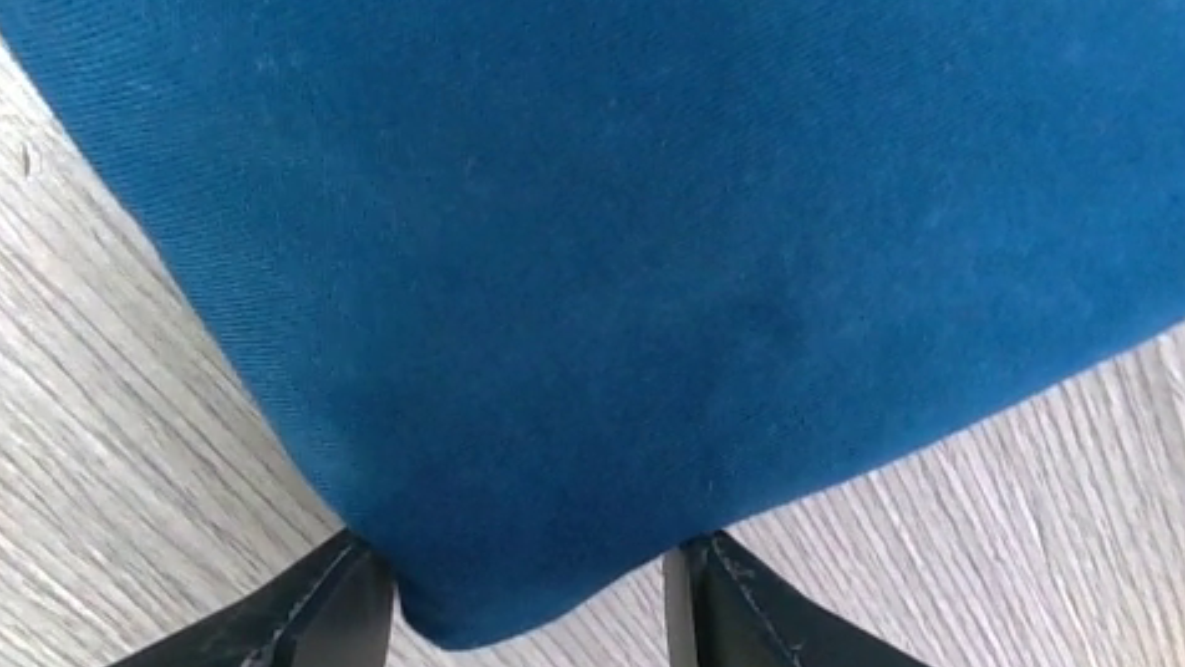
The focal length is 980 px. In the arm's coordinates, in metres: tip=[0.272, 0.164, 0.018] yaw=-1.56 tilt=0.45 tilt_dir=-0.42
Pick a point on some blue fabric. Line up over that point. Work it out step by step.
Blue fabric: pixel (608, 187)
Going straight down, the gripper lands at: (525, 547)
Offset right in the picture ≈ 0.007 m
Offset up in the picture ≈ 0.058 m
Picture right, in the arm's axes = (cos(yaw), sin(yaw)) = (cos(-1.56), sin(-1.56)) = (0.011, -1.000)
Picture up, in the arm's axes = (-sin(yaw), cos(yaw)) = (1.000, 0.011)
Move = offset right * picture right + offset up * picture up = 0.007 * (0.011, -1.000) + 0.058 * (1.000, 0.011) = (0.058, -0.006) m
New position = tip + move = (0.272, 0.164) + (0.058, -0.006) = (0.330, 0.158) m
Length of the move = sqrt(0.058^2 + (-0.006)^2) = 0.058 m
Lined up before the move (within 0.02 m)? 0.058 >= 0.02, so no
